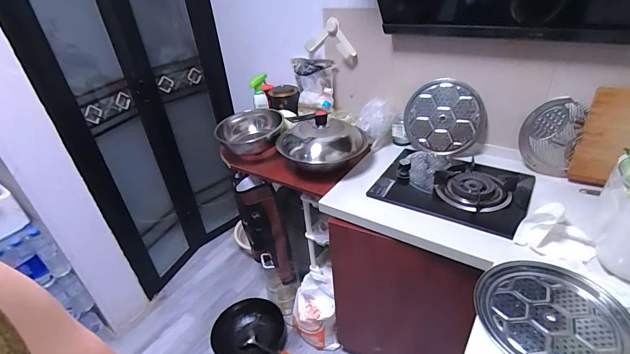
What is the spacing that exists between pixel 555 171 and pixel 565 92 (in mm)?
242

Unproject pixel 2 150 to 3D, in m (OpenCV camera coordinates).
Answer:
(-0.944, -0.080, 1.051)

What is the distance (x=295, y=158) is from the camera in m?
1.106

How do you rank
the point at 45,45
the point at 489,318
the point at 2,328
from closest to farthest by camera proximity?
the point at 2,328 < the point at 489,318 < the point at 45,45

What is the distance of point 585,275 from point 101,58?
1771mm

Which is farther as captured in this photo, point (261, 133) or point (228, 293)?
point (228, 293)

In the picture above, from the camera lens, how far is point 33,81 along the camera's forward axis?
1.059 meters

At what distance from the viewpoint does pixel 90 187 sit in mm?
1292

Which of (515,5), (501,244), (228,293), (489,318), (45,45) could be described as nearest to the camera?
(489,318)

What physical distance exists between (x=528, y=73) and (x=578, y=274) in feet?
2.018

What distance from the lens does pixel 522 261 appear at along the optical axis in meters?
0.813

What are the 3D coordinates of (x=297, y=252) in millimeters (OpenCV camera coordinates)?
(-73, 326, 1494)

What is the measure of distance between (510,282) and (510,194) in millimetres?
340

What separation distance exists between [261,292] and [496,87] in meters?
1.324

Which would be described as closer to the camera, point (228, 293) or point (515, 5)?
point (515, 5)

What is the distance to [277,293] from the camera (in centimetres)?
155.7

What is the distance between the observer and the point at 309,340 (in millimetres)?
1430

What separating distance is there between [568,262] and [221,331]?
131.5 cm

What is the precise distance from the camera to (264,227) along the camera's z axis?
53.70 inches

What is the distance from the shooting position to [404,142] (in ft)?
4.226

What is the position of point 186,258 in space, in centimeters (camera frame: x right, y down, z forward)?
(-68.1, 43.4, 184.4)

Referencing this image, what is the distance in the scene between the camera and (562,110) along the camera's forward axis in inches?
40.56
